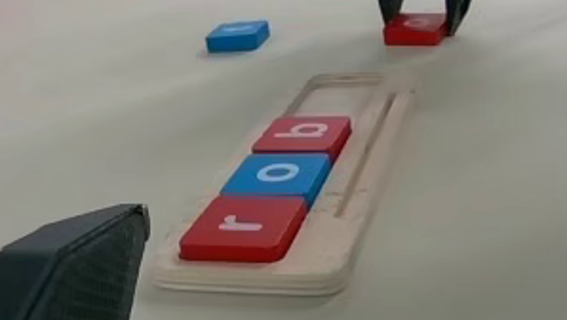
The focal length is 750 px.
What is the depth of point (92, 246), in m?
0.08
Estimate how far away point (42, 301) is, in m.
0.07
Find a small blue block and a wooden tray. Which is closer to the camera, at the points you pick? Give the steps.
Small blue block: at (231, 37), depth ~ 43.2 cm
Wooden tray: at (316, 269), depth ~ 20.9 cm
Comparison: 20.9 < 43.2
Closer: wooden tray
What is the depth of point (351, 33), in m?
0.44
